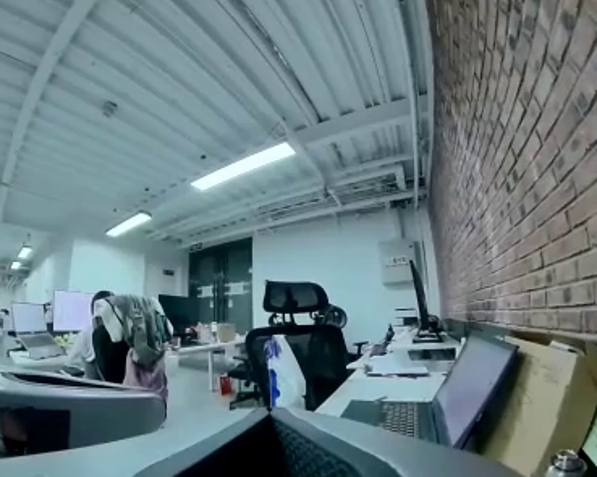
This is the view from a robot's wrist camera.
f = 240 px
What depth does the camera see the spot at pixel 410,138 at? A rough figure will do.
93 in

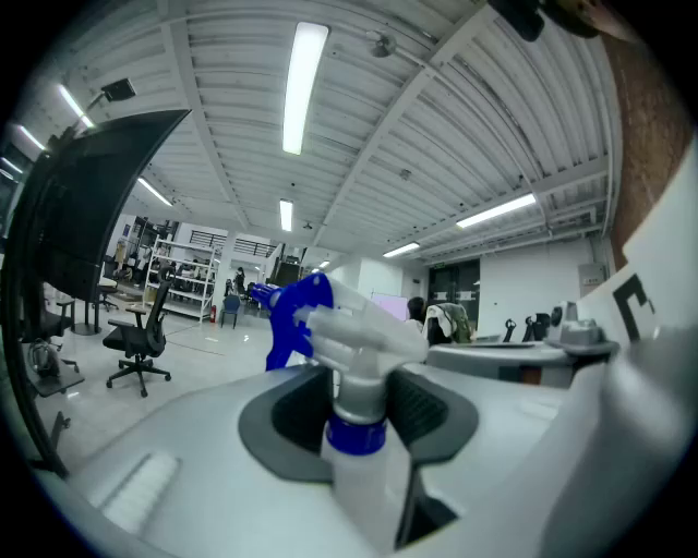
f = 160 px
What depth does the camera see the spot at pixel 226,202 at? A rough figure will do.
97 in

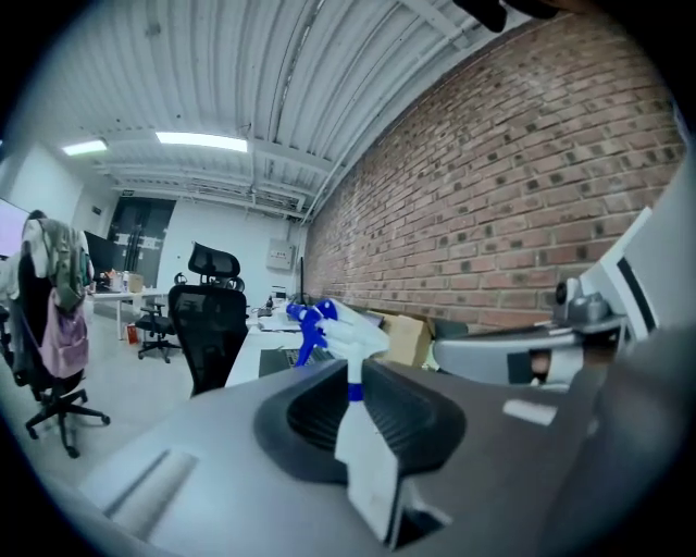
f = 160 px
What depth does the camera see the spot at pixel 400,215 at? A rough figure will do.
34 in

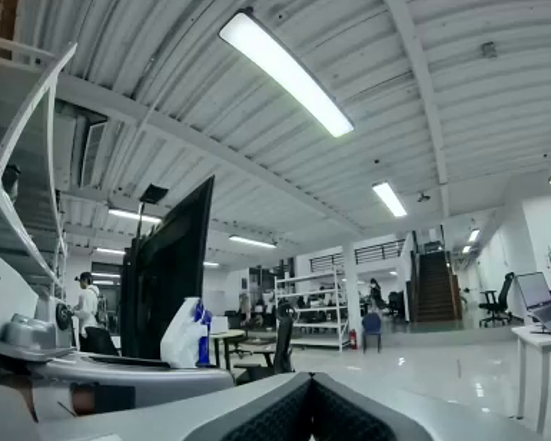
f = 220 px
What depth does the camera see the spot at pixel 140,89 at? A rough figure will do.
63 in

